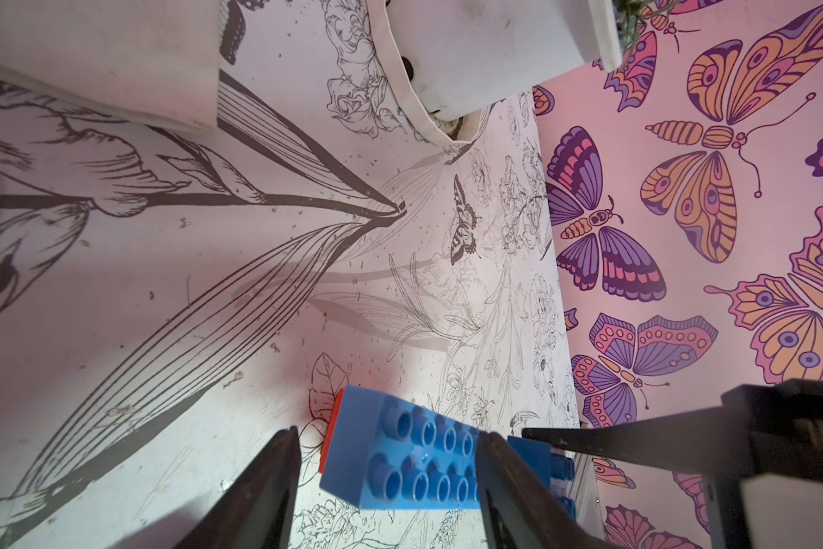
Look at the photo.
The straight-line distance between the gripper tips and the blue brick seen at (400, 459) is 1.4 cm.
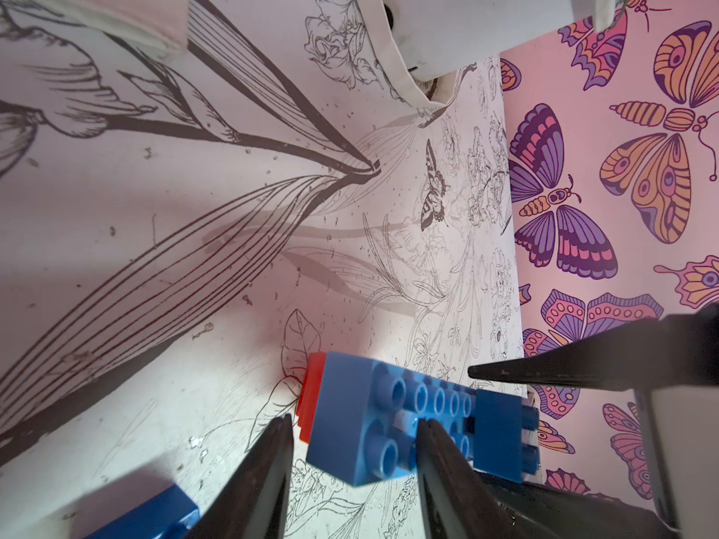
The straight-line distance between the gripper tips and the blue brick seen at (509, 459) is 7.8 cm.
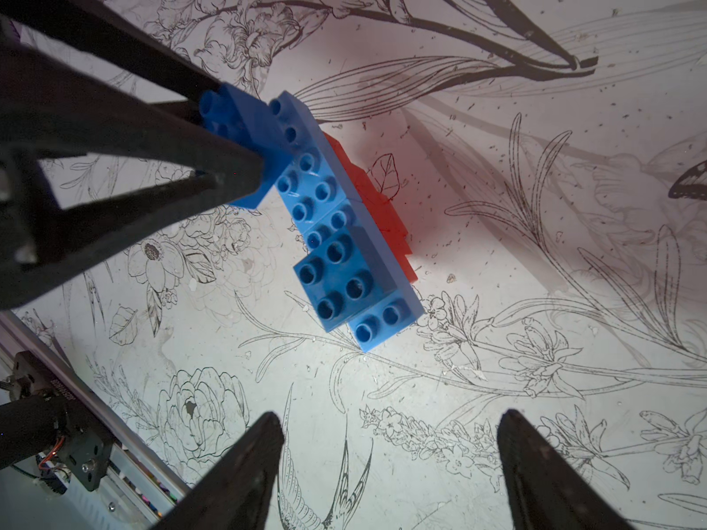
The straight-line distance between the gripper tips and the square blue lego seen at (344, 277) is 5.5 cm.
